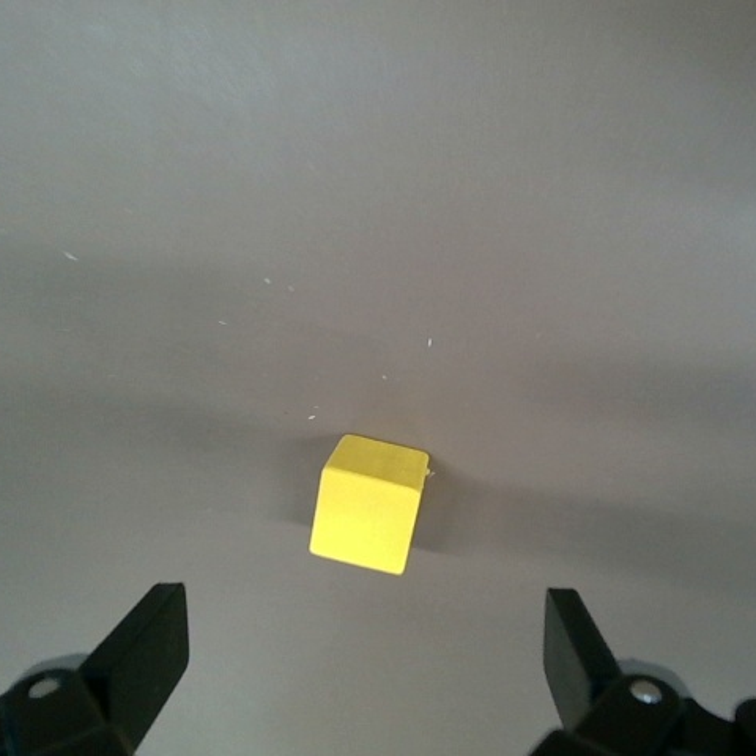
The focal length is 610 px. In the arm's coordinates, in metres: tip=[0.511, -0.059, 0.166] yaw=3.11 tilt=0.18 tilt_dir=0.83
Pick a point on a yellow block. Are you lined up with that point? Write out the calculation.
Yellow block: at (367, 504)
Where the gripper would land: (425, 413)
Gap right in the picture: about -0.024 m
Gap up in the picture: about -0.032 m
Picture right, in the arm's axes = (cos(yaw), sin(yaw)) = (cos(3.11), sin(3.11)) = (-1.000, 0.032)
Picture up, in the arm's axes = (-sin(yaw), cos(yaw)) = (-0.032, -1.000)
Move = gap right * picture right + gap up * picture up = -0.024 * (-1.000, 0.032) + (-0.032) * (-0.032, -1.000) = (0.025, 0.031) m
New position = tip + move = (0.511, -0.059) + (0.025, 0.031) = (0.536, -0.028) m
Length of the move = sqrt(0.025^2 + 0.031^2) = 0.040 m
Lined up (within 0.02 m)? 0.040 >= 0.02, so no
